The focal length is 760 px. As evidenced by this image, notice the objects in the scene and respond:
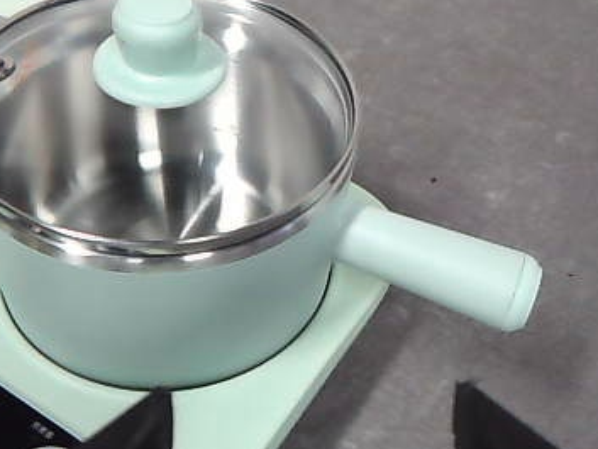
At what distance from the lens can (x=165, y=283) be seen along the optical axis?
26.3 cm

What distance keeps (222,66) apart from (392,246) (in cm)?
9.6

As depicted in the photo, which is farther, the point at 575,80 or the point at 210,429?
the point at 575,80

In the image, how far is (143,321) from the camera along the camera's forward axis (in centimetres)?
28.1

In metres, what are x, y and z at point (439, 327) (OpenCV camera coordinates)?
(0.077, 0.057, 0.418)

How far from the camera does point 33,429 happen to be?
0.300 metres

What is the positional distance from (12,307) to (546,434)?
25.9 cm

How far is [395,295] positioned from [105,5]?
0.217m

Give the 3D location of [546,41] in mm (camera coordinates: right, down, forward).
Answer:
(199, -147, 614)

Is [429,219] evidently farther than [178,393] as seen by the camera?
Yes

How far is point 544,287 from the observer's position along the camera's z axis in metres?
0.442

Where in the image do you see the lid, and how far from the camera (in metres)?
(149, 121), 0.289 metres

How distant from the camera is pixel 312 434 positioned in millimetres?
370

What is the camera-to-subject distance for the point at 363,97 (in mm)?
548

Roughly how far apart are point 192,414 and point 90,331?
5.5cm

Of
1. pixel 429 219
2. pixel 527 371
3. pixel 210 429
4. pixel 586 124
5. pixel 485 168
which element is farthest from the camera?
pixel 586 124

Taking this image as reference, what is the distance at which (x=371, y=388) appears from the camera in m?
0.389

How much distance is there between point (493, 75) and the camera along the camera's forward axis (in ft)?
1.895
